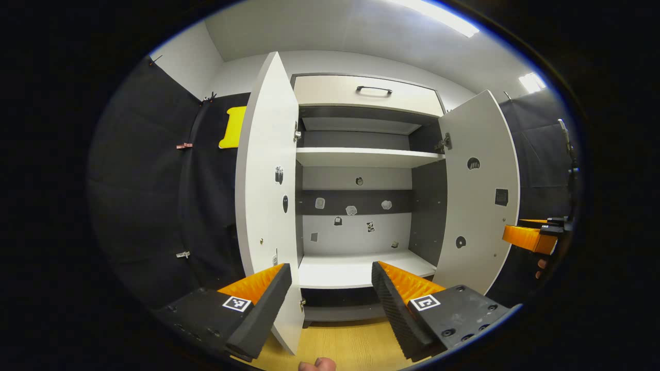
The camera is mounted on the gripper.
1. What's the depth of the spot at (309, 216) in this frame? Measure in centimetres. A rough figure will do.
22
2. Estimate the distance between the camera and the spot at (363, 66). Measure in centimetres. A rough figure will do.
23
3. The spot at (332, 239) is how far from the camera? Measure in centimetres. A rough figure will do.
22
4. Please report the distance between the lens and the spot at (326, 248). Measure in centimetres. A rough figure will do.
22
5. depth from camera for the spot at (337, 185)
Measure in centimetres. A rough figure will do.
22
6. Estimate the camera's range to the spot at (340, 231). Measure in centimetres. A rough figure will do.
22
